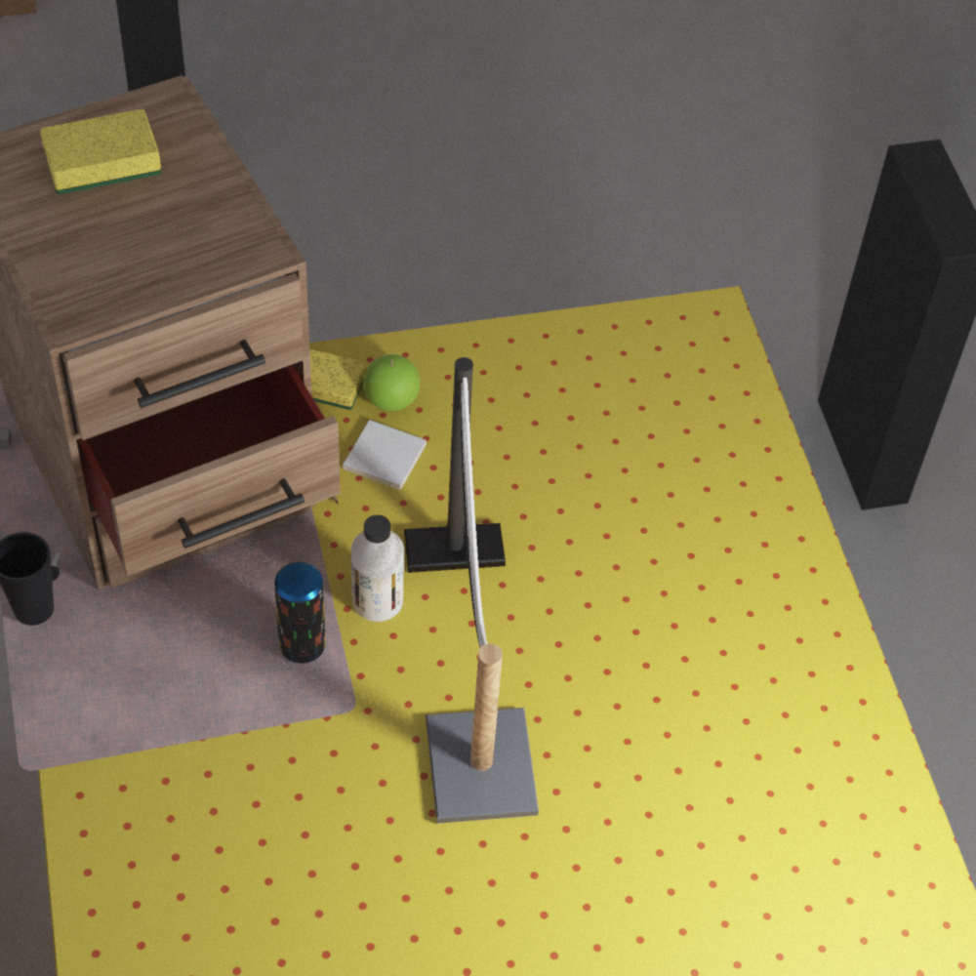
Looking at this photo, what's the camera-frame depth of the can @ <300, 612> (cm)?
215 cm
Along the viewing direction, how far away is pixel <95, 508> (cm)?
217 cm
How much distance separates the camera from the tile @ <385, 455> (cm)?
241 cm
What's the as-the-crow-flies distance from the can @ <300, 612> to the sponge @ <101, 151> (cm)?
53 cm
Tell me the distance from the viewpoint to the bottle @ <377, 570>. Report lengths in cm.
219 cm
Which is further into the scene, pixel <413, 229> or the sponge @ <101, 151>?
Pixel <413, 229>
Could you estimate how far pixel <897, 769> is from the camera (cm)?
219 cm
